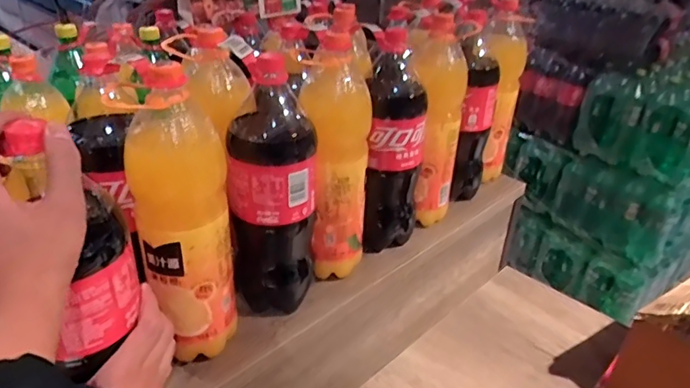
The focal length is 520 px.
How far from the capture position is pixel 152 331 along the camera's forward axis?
17.32 inches

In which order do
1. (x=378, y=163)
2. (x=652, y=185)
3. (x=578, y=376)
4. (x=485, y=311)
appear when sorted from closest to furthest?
(x=378, y=163)
(x=578, y=376)
(x=485, y=311)
(x=652, y=185)

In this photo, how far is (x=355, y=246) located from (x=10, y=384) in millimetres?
501

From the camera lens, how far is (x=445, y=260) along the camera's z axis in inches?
37.10

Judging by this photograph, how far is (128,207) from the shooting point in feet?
1.795

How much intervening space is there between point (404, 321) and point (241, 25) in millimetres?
588

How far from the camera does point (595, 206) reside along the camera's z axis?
2009 mm

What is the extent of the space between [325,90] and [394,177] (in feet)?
0.646

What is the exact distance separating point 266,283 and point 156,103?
0.888 feet

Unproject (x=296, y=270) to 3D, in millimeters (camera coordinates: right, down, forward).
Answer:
(-62, 98, 665)

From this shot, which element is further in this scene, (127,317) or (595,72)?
(595,72)

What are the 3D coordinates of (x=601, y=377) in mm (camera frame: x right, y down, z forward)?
(427, 305, 865)

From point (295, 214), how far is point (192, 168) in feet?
0.482

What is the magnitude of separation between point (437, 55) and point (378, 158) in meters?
0.183

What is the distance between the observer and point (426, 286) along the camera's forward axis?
34.96 inches

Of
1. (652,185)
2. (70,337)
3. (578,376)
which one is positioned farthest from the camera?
(652,185)

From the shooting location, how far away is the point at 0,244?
0.326 metres

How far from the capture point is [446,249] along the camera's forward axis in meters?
0.942

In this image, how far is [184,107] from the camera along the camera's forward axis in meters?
0.486

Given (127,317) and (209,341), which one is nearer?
(127,317)

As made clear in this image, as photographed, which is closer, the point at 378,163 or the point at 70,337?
the point at 70,337

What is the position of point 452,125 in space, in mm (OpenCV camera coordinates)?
(163, -105, 790)

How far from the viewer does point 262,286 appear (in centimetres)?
65.4
